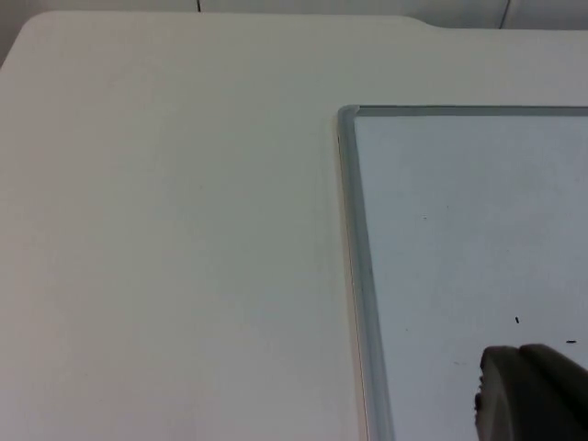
- How far does the point at x=281, y=159 sit from the point at x=331, y=265 (centimetres)?
- 13.5 cm
- Guess how far the point at x=251, y=221 is from the lens. Report lengths in centimetres.
- 49.4 cm
- If you measured from the camera, would the point at x=329, y=62 or the point at x=249, y=315 be closer?
- the point at x=249, y=315
